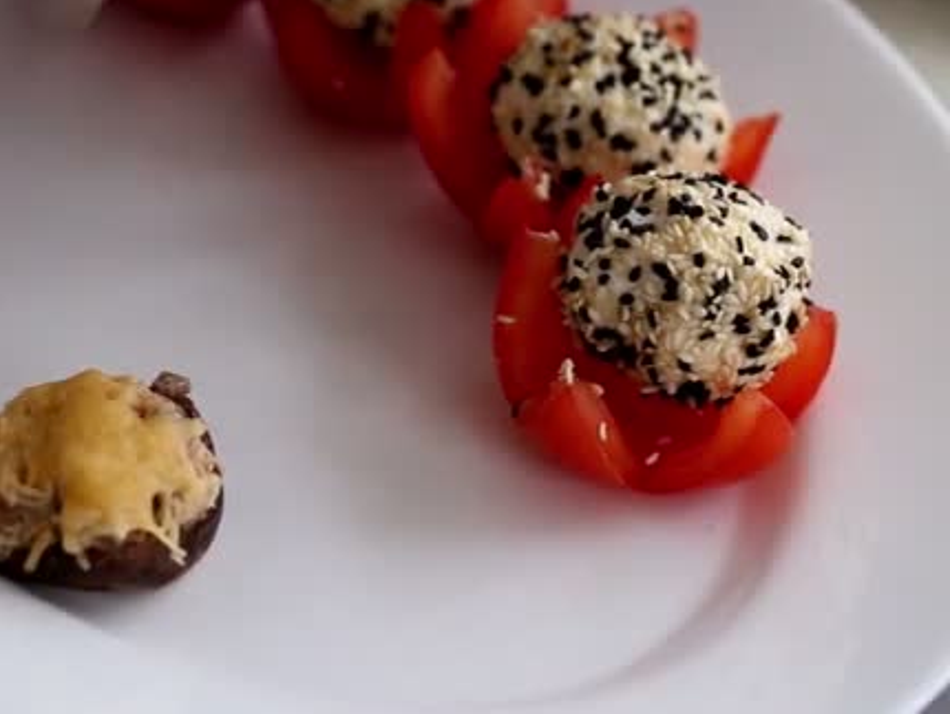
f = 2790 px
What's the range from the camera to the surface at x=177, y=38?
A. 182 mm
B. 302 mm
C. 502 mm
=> C
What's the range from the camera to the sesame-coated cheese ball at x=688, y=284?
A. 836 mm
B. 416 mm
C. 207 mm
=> B
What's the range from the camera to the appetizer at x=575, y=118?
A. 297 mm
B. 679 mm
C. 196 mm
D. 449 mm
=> D
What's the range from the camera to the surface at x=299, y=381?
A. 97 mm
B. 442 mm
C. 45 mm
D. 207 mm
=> B
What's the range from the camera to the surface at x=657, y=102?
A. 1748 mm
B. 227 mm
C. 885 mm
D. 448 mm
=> D
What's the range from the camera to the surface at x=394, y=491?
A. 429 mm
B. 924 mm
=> A
